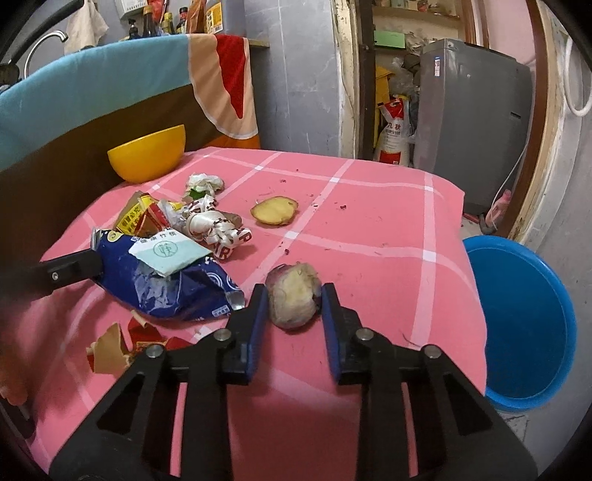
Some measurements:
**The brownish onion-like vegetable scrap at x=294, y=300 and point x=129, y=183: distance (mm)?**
It's about 329 millimetres.

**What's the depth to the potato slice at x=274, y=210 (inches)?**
7.5 inches from the camera.

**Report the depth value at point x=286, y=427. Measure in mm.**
The depth is 71 millimetres.

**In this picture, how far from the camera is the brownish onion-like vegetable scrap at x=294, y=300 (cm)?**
The brownish onion-like vegetable scrap at x=294, y=300 sits about 10.8 centimetres away.

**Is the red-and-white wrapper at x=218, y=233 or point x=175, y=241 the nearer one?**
Point x=175, y=241 is nearer the lens.

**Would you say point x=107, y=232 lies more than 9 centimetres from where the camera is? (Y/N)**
Y

